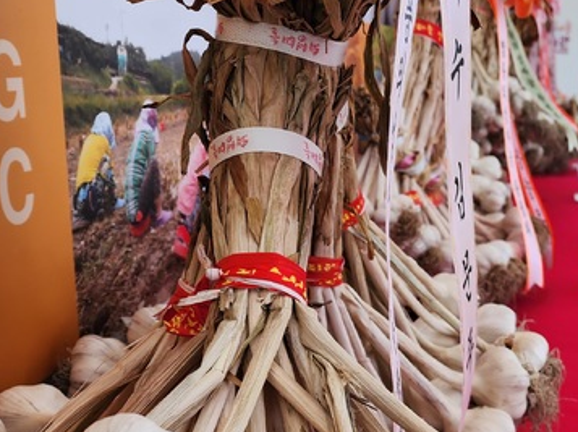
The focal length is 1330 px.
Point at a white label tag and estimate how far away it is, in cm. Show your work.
Position in the image: (282, 41)
Edges: (217, 25), (345, 55)
Apparent size = √((345 − 217)² + (55 − 25)²) = 131 px
Real size ≈ 9.6 cm
Depth = focal length × real size ÷ apparent size = 1330 × 9.6 ÷ 131 = 97.5 cm
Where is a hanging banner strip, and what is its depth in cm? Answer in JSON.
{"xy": [514, 146], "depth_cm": 171.3}
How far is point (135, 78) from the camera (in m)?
1.208
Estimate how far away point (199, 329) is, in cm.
99.4
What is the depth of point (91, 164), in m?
1.165
